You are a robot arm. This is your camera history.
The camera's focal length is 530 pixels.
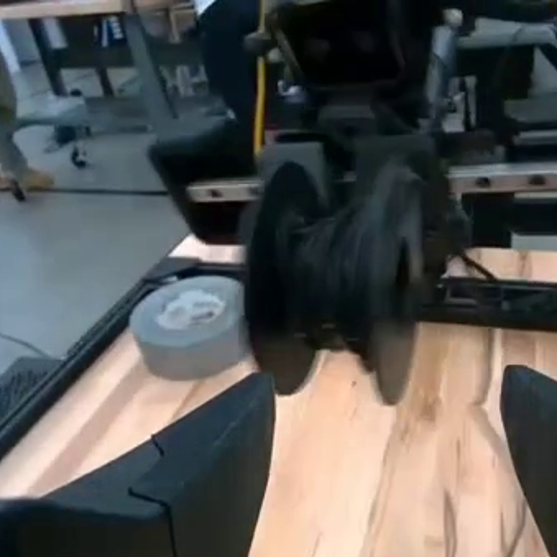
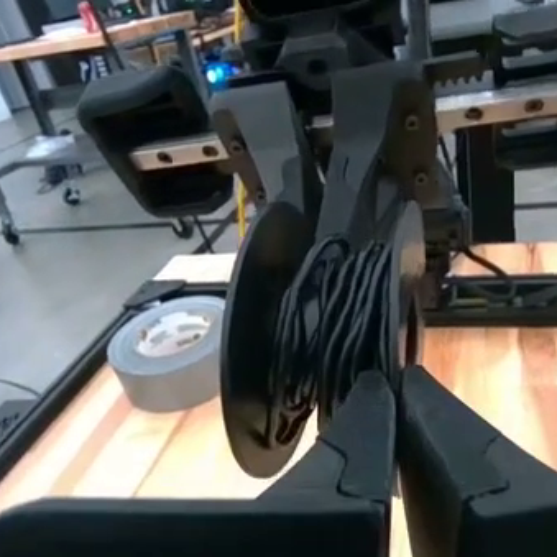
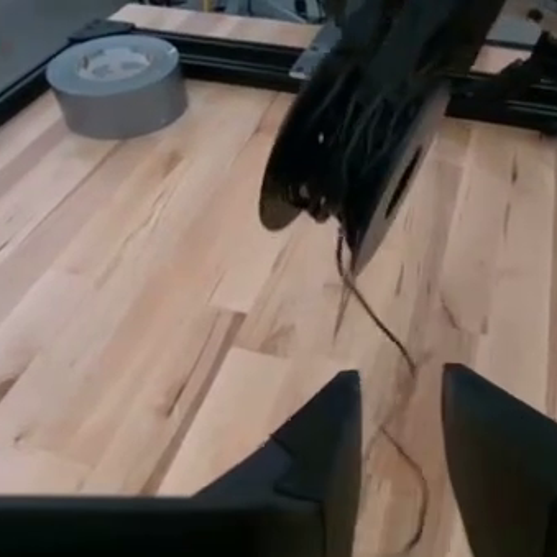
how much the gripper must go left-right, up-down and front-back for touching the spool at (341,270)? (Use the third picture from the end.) 0.5 in left, 0.6 in up and 1.5 in forward.
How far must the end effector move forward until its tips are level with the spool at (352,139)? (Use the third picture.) About 2.7 in.
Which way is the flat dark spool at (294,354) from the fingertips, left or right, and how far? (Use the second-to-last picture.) 0.9 in left.
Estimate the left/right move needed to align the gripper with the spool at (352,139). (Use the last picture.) 0.3 in left.
